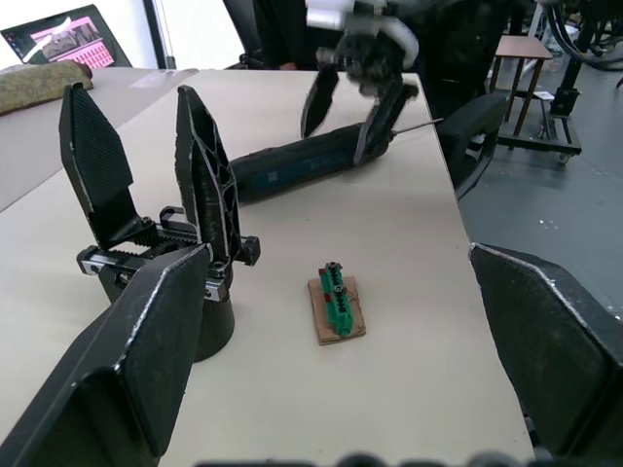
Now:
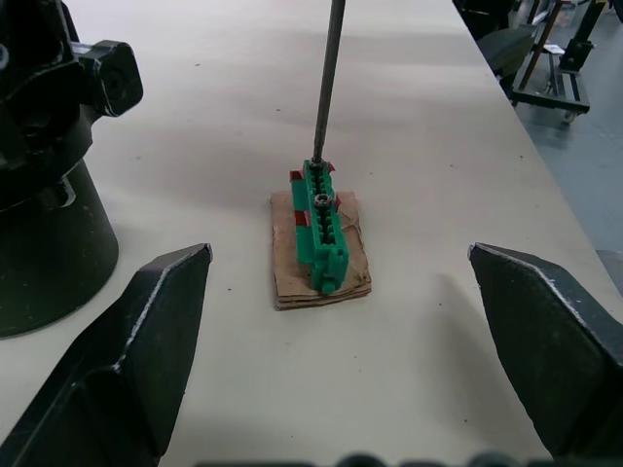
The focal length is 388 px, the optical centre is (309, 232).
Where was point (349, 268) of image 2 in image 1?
[354, 322]
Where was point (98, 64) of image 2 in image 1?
[249, 249]
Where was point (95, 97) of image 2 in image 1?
[246, 260]
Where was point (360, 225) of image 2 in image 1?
[359, 297]
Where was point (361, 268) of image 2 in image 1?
[360, 321]
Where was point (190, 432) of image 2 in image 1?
[286, 401]
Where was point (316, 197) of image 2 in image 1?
[335, 286]
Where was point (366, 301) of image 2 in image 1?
[364, 338]
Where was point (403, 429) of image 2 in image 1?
[381, 397]
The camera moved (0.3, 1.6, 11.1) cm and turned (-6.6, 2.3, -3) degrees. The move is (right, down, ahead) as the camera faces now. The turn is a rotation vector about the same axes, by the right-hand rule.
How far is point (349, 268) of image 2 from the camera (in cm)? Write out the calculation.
Same point in image 1: (354, 322)
Lens distortion: small
With the camera's turn undone = (354, 322) rotated by (6.6, -2.3, 3) degrees = (334, 277)
Disparity in x = 334 - 349 = -15 px
Pixels from centre = 334 - 309 = 25 px
Depth = (focal length * move right - pixels from centre * move ahead) / disparity = (388 * 0.3 - 25 * 11.1) / (-15) = (116.4 - 277.5) / (-15) = -161.1 / (-15) = 10.7 cm
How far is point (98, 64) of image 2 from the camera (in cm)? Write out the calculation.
Same point in image 1: (249, 249)
Lens distortion: small
With the camera's turn undone = (249, 249) rotated by (6.6, -2.3, 3) degrees = (233, 201)
Disparity in y = 201 - 64 = 137 px
Pixels from centre = 201 - 232 = -31 px
Depth = (focal length * move down - pixels from centre * move ahead) / disparity = (388 * 1.6 - (-31) * 11.1) / 137 = (620.8 - (-344.1)) / 137 = 964.9 / 137 = 7.0 cm
